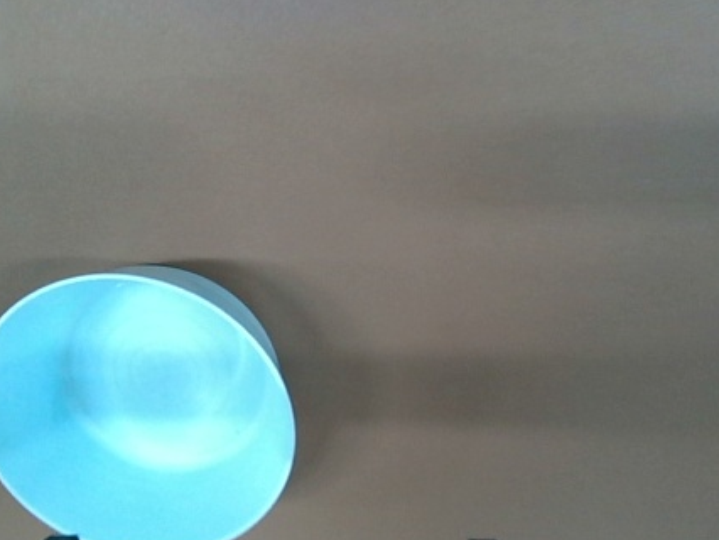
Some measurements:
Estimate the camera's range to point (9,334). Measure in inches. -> 8.8
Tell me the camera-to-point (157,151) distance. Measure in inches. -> 9.6
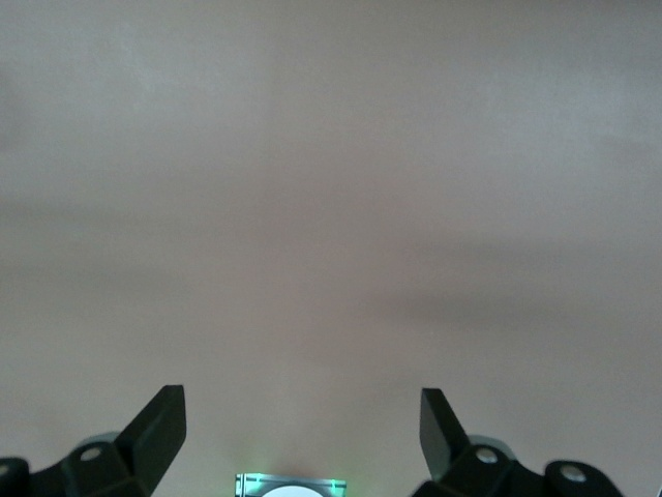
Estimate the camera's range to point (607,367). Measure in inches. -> 26.0
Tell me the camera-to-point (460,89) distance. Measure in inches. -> 21.3
